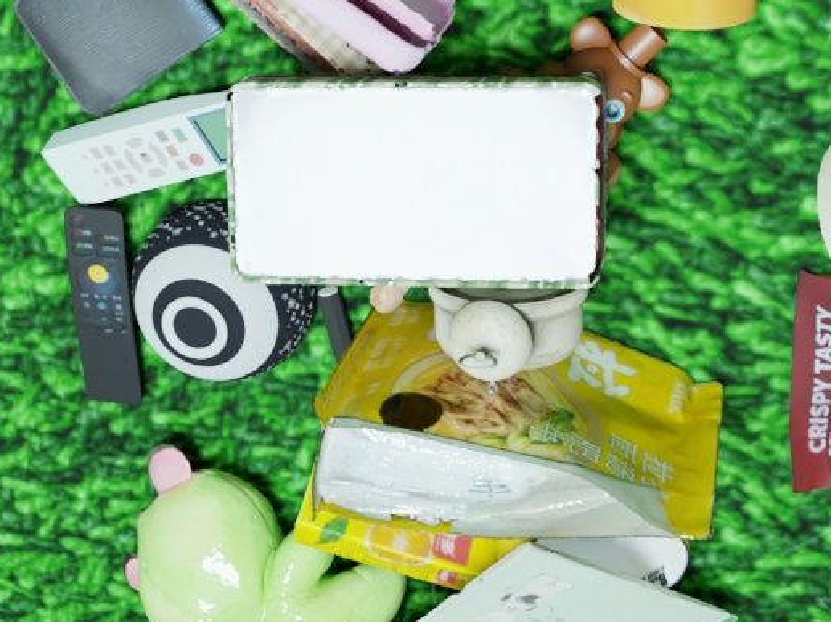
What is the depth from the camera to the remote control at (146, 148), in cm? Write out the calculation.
Edge pixels: (51, 169), (227, 122)
Physical size parallel to the image plane: about 11.3 cm
Size in pixels = sqrt((227 - 51)^2 + (169 - 122)^2) = 182 px
Focal length: about 1470 px
Distance = focal length * physical size / size in pixels = 1470 * 11.3 / 182 = 91.3 cm
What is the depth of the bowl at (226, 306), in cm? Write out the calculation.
Edge pixels: (151, 232), (283, 360)
Physical size parallel to the image plane: about 11.7 cm
Size in pixels = sqrt((283 - 151)^2 + (360 - 232)^2) = 184 px
Distance = focal length * physical size / size in pixels = 1470 * 11.7 / 184 = 93.5 cm
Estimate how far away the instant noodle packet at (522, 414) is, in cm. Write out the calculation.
Edge pixels: (338, 362), (714, 481)
Physical size parallel to the image plane: about 23.0 cm
Size in pixels = sqrt((714 - 338)^2 + (481 - 362)^2) = 394 px
Distance = focal length * physical size / size in pixels = 1470 * 23.0 / 394 = 85.8 cm
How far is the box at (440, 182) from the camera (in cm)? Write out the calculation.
Edge pixels: (226, 182), (603, 182)
Physical size parallel to the image plane: about 20.4 cm
Size in pixels = 603 - 226 = 377 px
Distance = focal length * physical size / size in pixels = 1470 * 20.4 / 377 = 79.5 cm
